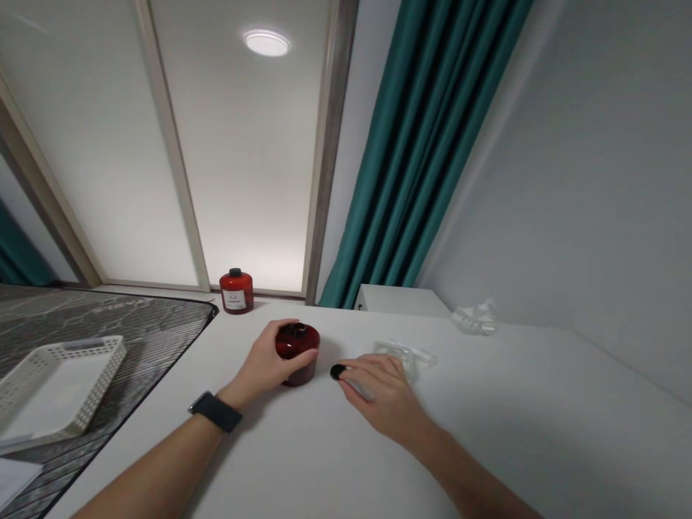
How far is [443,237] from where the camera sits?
1372 mm

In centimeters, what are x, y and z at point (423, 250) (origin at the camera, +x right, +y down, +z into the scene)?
(41.0, -6.6, 128.6)

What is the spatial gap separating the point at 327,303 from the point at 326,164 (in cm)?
110.2

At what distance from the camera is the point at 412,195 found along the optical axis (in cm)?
108.5

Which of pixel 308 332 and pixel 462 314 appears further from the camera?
pixel 462 314

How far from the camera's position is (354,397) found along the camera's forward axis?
302 millimetres

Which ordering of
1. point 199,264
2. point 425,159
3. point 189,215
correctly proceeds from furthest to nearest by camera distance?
point 199,264
point 189,215
point 425,159

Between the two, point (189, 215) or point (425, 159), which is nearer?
point (425, 159)

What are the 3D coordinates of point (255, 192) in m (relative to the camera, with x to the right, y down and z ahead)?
(-0.553, -0.544, 1.337)

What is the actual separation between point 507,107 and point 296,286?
1.684m

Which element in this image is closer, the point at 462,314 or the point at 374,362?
the point at 374,362

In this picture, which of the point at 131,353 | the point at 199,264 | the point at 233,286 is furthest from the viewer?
the point at 199,264

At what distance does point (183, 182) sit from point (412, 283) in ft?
5.212

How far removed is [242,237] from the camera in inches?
56.92

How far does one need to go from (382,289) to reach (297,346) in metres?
0.998

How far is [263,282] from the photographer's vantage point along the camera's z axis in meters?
1.678

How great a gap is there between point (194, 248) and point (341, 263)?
108.3cm

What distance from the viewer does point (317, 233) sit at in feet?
4.397

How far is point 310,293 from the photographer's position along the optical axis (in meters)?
1.615

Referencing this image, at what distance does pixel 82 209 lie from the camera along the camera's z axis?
128.8cm

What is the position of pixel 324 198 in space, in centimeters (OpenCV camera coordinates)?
(-11.9, -43.2, 120.0)

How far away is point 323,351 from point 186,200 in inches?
57.79

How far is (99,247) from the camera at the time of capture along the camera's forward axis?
1.476 meters
